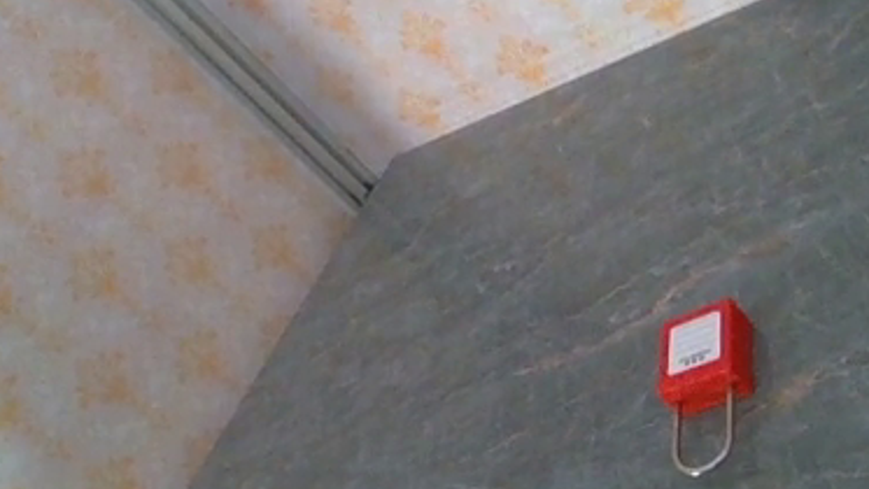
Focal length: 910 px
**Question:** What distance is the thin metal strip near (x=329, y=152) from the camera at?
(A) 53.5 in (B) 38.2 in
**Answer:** B

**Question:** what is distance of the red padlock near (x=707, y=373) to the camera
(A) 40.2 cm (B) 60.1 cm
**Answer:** A

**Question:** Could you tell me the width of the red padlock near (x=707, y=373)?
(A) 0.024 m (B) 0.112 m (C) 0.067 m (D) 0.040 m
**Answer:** D

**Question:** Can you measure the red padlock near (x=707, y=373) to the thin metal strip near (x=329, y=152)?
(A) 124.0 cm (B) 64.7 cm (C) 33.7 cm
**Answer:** B

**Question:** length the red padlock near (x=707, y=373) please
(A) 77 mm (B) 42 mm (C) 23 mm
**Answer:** A

